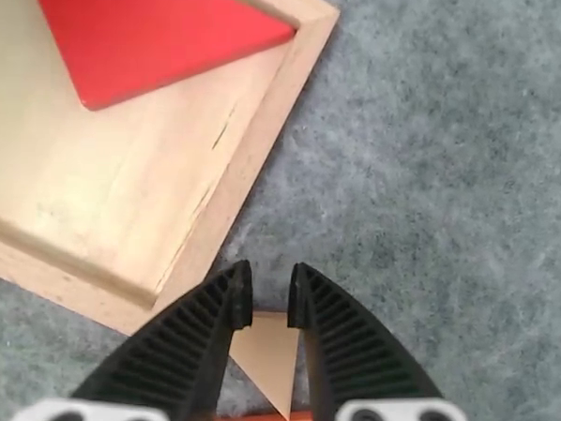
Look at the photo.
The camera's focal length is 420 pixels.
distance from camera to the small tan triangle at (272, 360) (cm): 14.2
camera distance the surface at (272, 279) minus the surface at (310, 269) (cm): 2.2
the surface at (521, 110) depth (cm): 15.7
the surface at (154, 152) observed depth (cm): 14.0
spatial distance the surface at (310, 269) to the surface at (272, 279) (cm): 2.5
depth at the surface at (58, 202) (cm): 13.7
